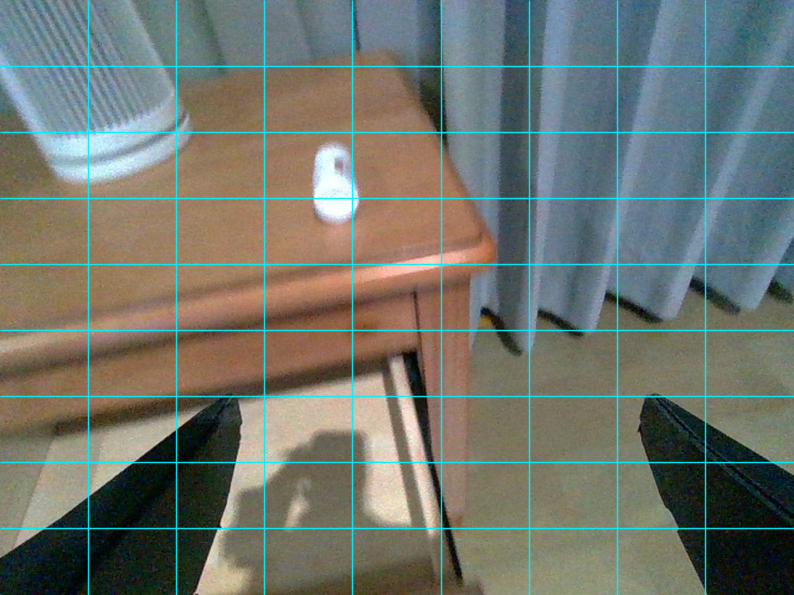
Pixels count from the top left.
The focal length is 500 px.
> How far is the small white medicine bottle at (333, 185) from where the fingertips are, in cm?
25.3 centimetres.
